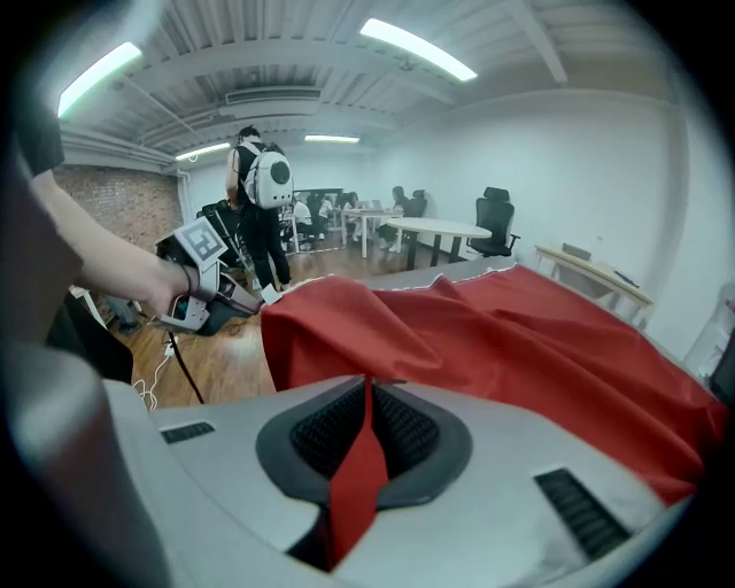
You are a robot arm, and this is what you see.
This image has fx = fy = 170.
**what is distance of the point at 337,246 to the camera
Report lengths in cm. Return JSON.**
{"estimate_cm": 356}

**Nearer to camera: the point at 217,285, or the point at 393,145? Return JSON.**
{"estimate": "point at 217,285"}

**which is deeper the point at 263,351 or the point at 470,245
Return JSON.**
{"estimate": "point at 470,245"}

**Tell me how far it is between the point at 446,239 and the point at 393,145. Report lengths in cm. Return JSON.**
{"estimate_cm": 263}

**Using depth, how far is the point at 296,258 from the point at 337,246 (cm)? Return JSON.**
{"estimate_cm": 95}

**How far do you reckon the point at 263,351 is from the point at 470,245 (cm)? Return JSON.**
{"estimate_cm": 242}

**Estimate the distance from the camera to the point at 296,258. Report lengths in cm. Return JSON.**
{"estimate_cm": 294}

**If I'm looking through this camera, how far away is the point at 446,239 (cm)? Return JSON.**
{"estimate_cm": 300}

